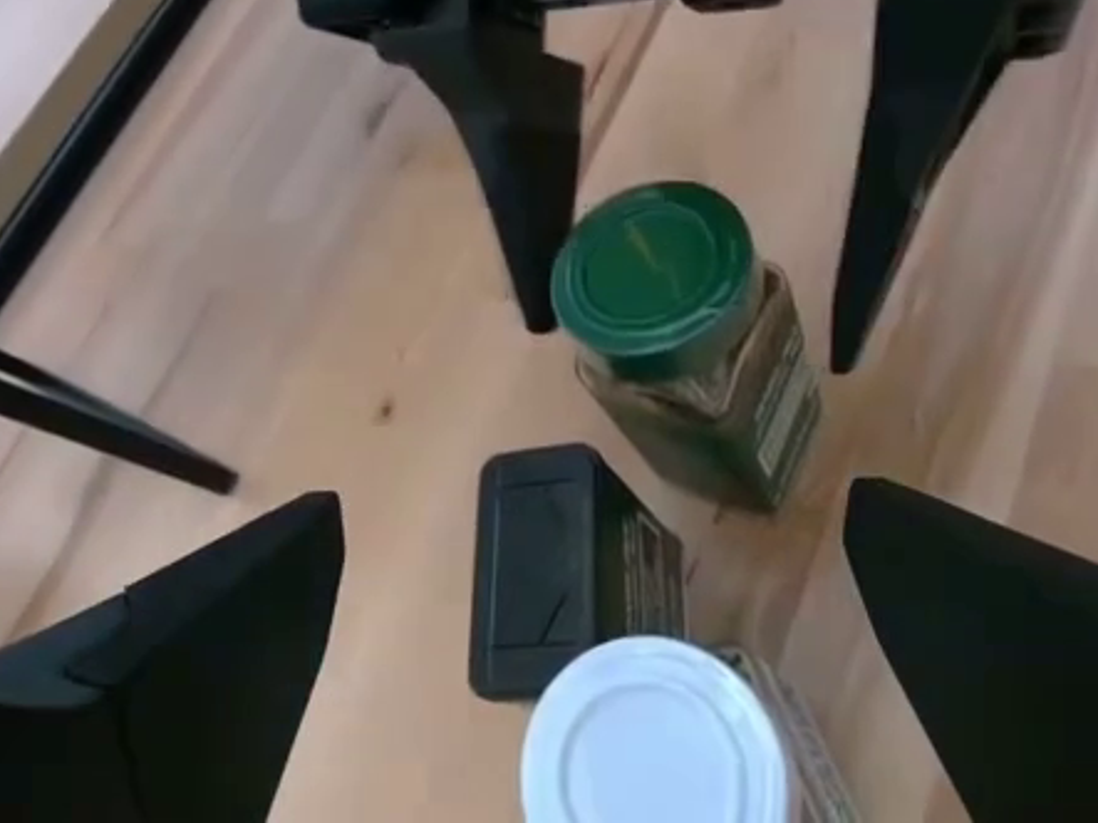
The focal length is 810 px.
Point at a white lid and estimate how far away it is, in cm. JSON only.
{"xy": [653, 749], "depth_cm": 13.0}
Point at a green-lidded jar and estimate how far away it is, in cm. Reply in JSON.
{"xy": [670, 301], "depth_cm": 16.5}
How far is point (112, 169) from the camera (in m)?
0.513
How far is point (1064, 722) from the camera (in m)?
0.071
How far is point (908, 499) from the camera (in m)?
0.097
